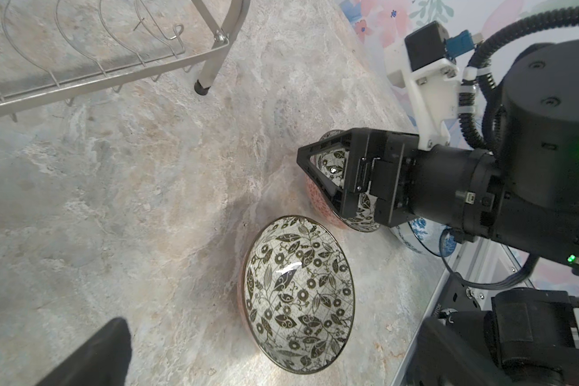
Operator: The small round ceramic bowl at <297, 291>: left or right of the hand?
Robot: Right.
Operator: In the approach direction, what's the distance between the fingertips and the small round ceramic bowl at <297, 291>?
Robot: 15 centimetres.
